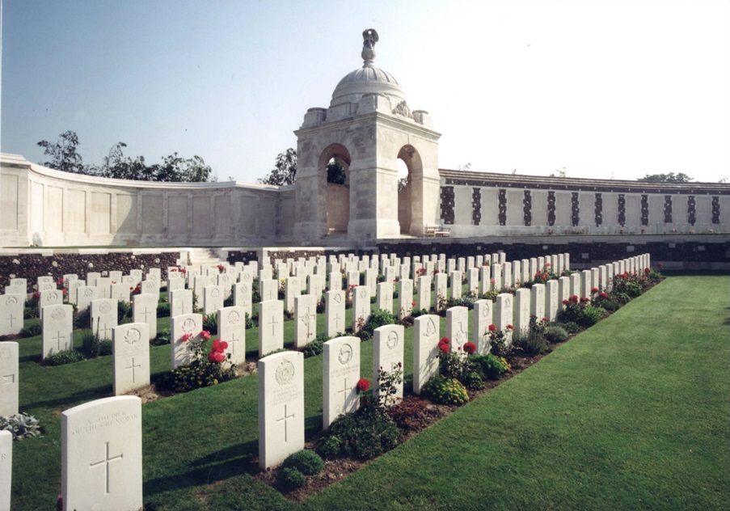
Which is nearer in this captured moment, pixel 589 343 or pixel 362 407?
pixel 362 407

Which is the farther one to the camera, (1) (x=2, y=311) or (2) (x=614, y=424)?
(1) (x=2, y=311)

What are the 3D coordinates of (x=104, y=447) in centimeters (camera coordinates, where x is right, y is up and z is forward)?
(-187, -138, 314)

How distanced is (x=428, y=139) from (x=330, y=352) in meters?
27.1

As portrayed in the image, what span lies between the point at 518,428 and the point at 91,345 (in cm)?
724

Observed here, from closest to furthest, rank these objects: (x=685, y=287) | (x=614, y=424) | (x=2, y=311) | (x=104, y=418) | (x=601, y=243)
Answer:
1. (x=104, y=418)
2. (x=614, y=424)
3. (x=2, y=311)
4. (x=685, y=287)
5. (x=601, y=243)

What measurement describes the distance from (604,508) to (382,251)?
2154 centimetres

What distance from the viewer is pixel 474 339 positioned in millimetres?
7227

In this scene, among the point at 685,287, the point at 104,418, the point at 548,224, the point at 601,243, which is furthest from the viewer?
the point at 548,224

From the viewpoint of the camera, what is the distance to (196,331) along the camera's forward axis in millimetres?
6754

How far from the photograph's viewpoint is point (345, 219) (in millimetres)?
35750

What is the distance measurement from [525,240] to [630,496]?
1942cm

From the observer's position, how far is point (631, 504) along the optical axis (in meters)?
3.50

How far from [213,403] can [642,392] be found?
5.58 m

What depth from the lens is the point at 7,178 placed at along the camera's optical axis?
19.9 metres

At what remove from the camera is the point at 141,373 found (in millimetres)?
6145

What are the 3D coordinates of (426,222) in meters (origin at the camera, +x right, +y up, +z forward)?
(4.18, 2.23, 29.72)

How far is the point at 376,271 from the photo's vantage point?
13375 mm

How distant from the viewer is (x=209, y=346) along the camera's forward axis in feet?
26.3

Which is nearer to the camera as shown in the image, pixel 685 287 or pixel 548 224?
pixel 685 287

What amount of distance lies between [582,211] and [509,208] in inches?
259

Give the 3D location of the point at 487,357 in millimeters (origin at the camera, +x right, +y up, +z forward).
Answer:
(1909, -1589, 6789)

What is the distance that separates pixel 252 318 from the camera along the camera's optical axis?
418 inches
